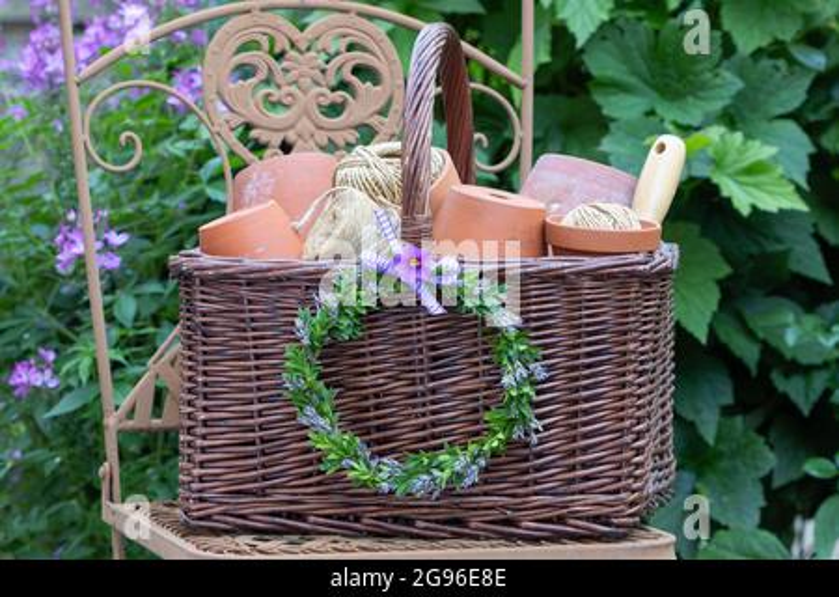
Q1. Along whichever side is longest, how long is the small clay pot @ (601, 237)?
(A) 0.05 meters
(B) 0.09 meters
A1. (B) 0.09 meters

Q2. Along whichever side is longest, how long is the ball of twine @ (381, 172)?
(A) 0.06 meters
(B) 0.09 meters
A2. (B) 0.09 meters

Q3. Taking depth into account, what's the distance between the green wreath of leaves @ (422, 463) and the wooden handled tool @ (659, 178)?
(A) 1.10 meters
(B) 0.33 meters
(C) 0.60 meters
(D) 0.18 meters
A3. (B) 0.33 meters

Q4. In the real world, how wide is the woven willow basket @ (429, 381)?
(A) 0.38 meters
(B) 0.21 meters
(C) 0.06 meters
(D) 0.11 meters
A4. (A) 0.38 meters

